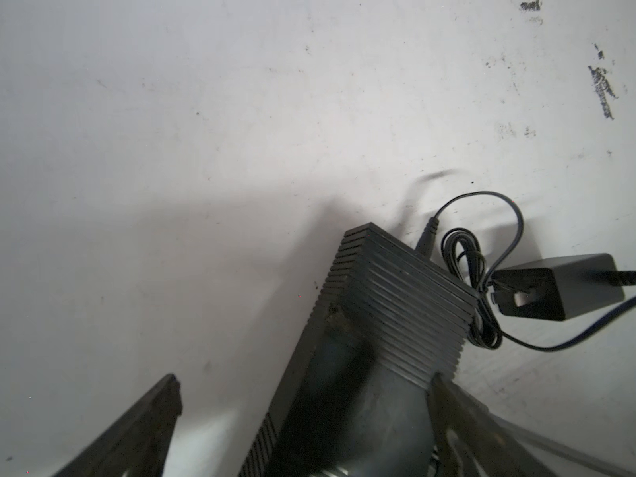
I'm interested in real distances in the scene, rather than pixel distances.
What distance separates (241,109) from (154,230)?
73mm

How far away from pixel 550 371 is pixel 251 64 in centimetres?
24.9

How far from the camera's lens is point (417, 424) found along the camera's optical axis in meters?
0.117

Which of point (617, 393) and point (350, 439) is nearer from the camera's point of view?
point (350, 439)

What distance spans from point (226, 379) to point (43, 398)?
0.225 ft

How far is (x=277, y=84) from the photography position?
5.88 inches

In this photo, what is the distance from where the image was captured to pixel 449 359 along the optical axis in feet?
0.414

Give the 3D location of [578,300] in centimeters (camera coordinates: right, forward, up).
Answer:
(13.2, 14.5, -2.9)

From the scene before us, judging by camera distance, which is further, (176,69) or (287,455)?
(176,69)

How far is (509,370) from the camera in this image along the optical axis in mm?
168

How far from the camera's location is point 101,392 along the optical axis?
0.105 m

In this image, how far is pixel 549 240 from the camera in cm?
19.5

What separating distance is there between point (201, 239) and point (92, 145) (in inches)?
2.51

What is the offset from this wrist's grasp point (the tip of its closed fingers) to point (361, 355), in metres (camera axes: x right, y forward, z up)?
(0.024, 0.019, 0.004)

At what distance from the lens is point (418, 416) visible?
0.387 ft

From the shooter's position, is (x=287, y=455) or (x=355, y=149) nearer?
(x=287, y=455)

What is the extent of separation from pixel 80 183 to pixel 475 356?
0.724 feet

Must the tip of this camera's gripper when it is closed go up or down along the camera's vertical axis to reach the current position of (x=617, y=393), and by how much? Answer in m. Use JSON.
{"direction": "down", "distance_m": 0.047}

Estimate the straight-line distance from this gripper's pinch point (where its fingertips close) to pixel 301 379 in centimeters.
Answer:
1.0

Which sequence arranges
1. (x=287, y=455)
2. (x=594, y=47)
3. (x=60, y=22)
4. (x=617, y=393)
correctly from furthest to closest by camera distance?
(x=594, y=47) > (x=617, y=393) > (x=60, y=22) > (x=287, y=455)

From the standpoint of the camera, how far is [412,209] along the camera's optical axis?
6.45 inches

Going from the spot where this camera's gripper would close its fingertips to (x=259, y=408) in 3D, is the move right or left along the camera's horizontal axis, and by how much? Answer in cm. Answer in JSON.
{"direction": "left", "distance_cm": 2.0}

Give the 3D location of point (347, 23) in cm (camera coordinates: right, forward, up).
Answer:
(1.9, 17.1, 13.0)

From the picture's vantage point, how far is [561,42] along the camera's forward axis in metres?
0.237

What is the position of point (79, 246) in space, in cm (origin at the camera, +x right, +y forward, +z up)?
(-10.3, 10.9, -0.3)

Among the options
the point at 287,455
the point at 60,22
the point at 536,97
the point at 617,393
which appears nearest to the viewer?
the point at 287,455

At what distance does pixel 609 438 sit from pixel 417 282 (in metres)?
0.179
